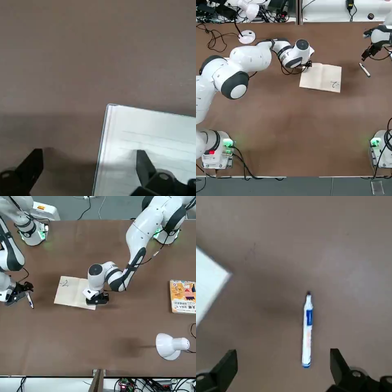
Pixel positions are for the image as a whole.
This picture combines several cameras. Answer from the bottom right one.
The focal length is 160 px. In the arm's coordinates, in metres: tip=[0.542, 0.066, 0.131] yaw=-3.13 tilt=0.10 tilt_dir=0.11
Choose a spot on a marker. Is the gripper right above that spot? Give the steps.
Marker: at (306, 330)
Going straight down, the gripper lands at: (296, 316)
Error right in the image ≈ 0.019 m
Error up in the image ≈ -0.021 m
Image right, in the arm's axes = (cos(yaw), sin(yaw)) = (cos(-3.13), sin(-3.13)) = (-1.000, -0.012)
Image up, in the arm's axes = (-sin(yaw), cos(yaw)) = (0.012, -1.000)
Move = error right × image right + error up × image up = 0.019 × (-1.000, -0.012) + (-0.021) × (0.012, -1.000) = (-0.019, 0.021) m
Goal = tip + move = (0.542, 0.066) + (-0.019, 0.021) = (0.523, 0.087) m
Length of the move = √((-0.019)² + 0.021²) = 0.028 m
Lined up (within 0.02 m)? 0.028 ≥ 0.02, so no
